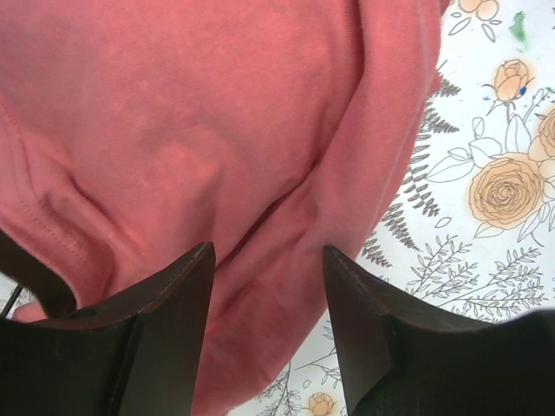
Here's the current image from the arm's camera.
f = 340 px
camera-nearest of the point at (446,69) and the point at (78,154):
The point at (78,154).
direct distance the point at (78,154)–the point at (446,69):
17.3 cm.
proximity winner the point at (186,367) vs the point at (424,308):
The point at (424,308).
the point at (380,178) range from camera:
12.7 cm.
d(the point at (424,308), the point at (380,178)):
5.8 cm.
foreground pick, the point at (466,103) vs the point at (357,145):
The point at (357,145).
